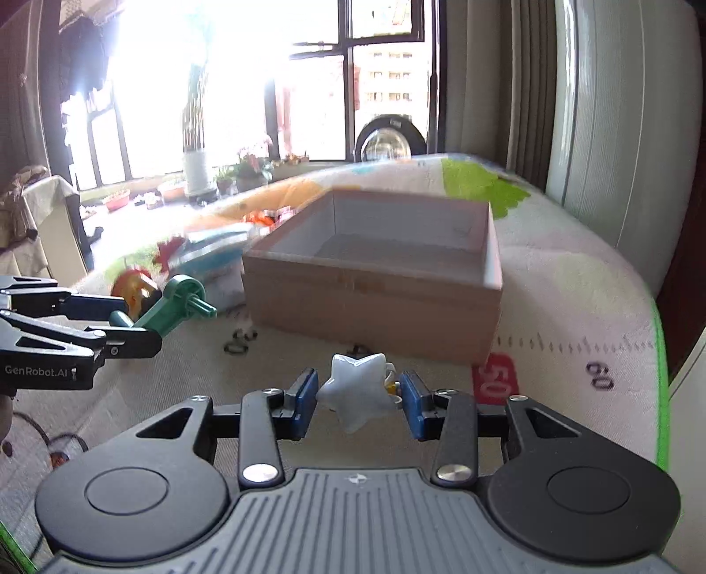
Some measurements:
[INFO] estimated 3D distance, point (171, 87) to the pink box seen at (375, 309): 339.1 centimeters.
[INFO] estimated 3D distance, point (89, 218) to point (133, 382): 352.3 centimeters.
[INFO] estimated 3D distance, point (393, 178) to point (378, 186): 4.1 centimeters.
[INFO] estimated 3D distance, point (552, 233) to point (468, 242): 13.2 centimeters.
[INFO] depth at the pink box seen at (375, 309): 22.3 centimeters.
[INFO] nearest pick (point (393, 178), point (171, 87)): Point (393, 178).
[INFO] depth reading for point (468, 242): 37.1 centimeters.
